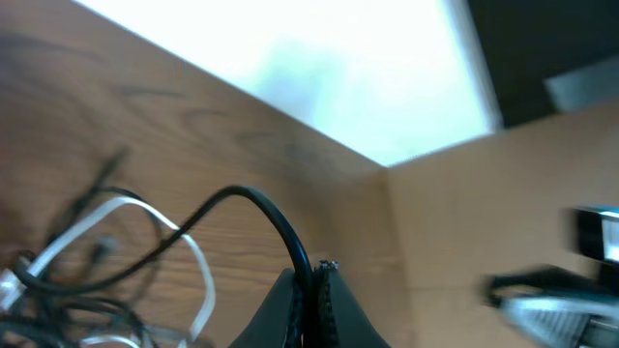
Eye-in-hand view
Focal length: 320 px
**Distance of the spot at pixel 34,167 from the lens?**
~29.3 cm

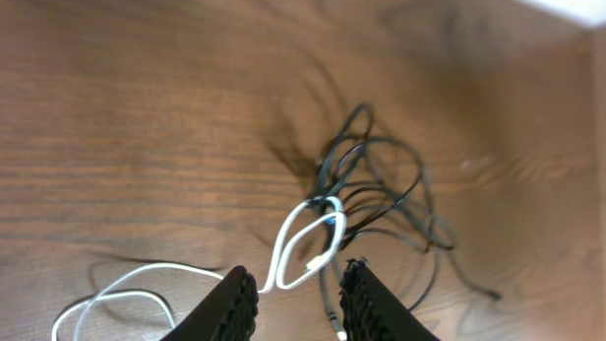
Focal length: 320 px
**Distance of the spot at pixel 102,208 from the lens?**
~25.9 cm

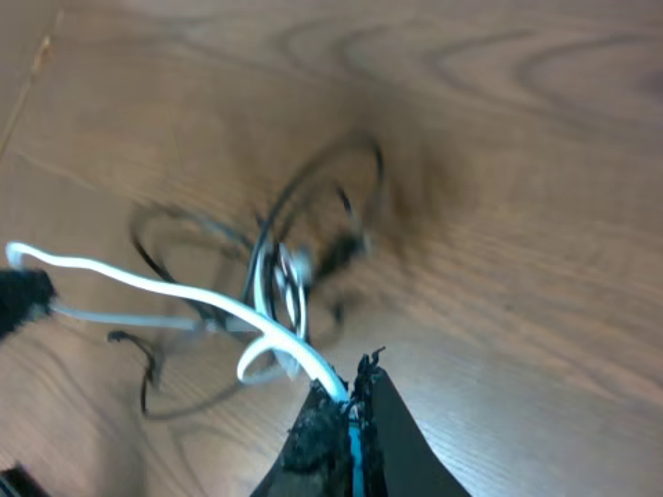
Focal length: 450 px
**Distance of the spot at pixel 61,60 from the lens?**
~76.7 cm

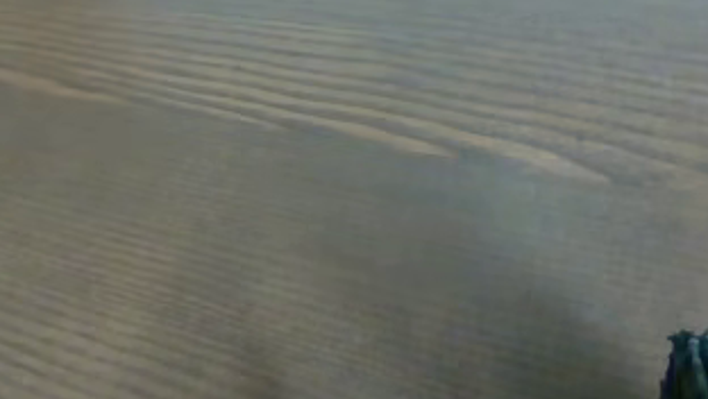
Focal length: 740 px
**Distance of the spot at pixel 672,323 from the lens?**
~24.5 cm

